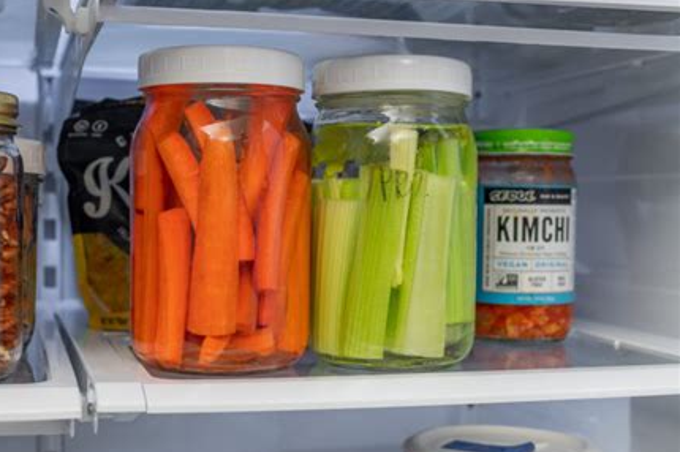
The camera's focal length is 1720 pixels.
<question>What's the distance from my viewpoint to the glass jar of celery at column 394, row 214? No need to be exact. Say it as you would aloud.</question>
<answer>Ninety-four centimetres.</answer>
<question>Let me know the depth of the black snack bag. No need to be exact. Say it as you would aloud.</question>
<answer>One hundred eleven centimetres.</answer>
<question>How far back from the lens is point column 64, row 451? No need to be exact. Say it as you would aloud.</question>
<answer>One hundred twenty-one centimetres.</answer>
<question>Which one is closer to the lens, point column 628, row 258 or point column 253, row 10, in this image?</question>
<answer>Point column 253, row 10.</answer>
